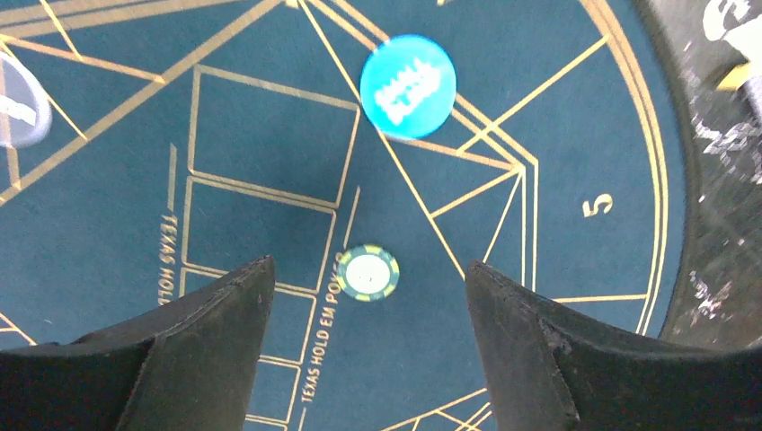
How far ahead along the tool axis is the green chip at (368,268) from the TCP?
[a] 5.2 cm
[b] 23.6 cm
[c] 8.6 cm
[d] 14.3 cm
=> a
